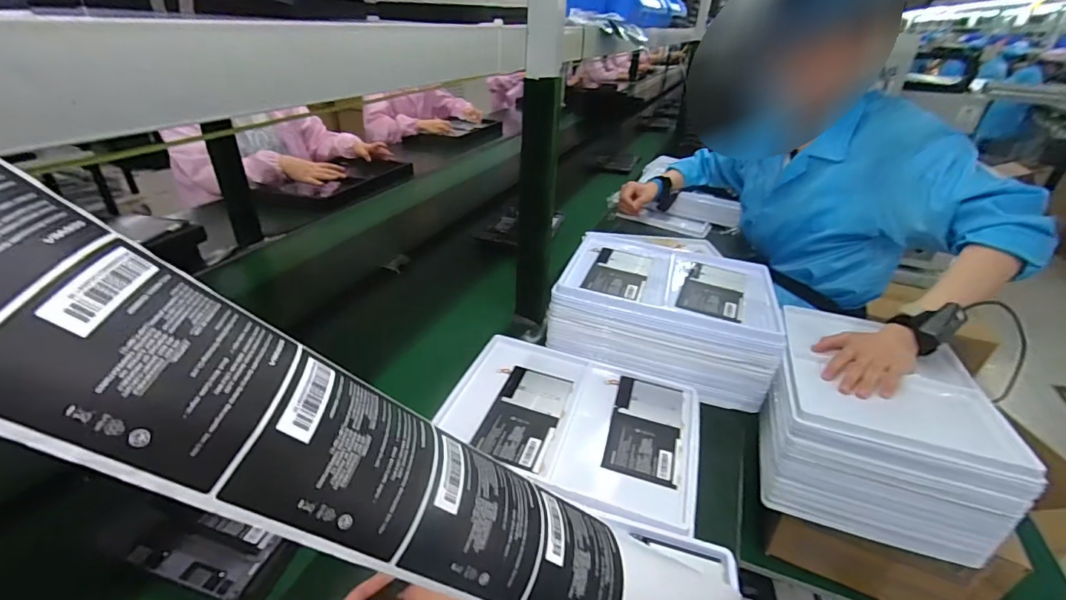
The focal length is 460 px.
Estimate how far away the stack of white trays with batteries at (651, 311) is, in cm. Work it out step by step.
Opposite edges: (550, 292), (785, 345)
Real size ≈ 39.9 cm
Size in the image = √((785 − 550)² + (345 − 292)²) = 241 px
Distance from the camera = focal length × real size / size in the image = 460 × 39.9 / 241 = 76.2 cm
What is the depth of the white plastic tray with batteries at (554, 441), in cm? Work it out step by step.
Opposite edges: (434, 415), (697, 493)
Real size ≈ 36.7 cm
Size in the image = √((697 − 434)² + (493 − 415)²) = 274 px
Distance from the camera = focal length × real size / size in the image = 460 × 36.7 / 274 = 61.6 cm
